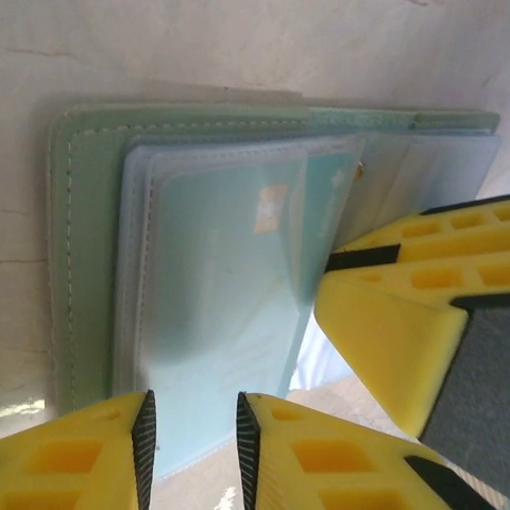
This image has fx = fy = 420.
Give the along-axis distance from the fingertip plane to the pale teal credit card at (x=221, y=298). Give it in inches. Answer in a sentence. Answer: In the pointing direction, the distance still to close between the jaws and the pale teal credit card at (x=221, y=298) is 0.6 in.
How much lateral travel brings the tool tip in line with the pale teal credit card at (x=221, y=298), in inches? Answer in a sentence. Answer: Relative to the jaws, the side-to-side position of the pale teal credit card at (x=221, y=298) is 0.2 in right.
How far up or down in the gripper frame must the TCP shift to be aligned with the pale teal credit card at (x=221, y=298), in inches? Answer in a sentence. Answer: To line the gripper up with the pale teal credit card at (x=221, y=298) in its own frame, it must move 0.8 in up.
